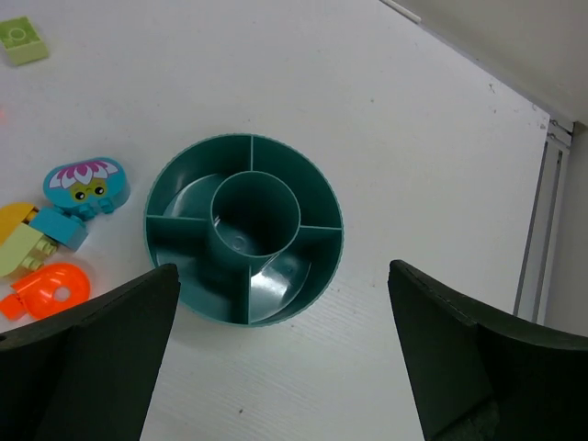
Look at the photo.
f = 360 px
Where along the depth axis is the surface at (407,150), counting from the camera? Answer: ~45.3 cm.
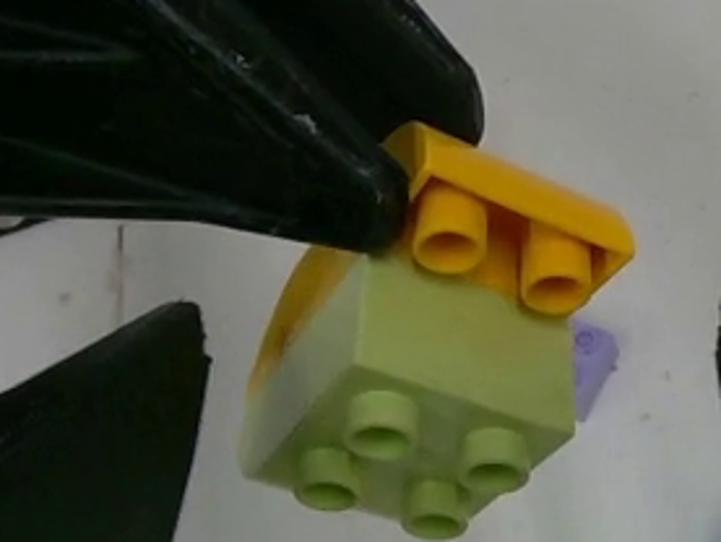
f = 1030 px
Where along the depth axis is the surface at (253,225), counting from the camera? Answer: ~13.7 cm.
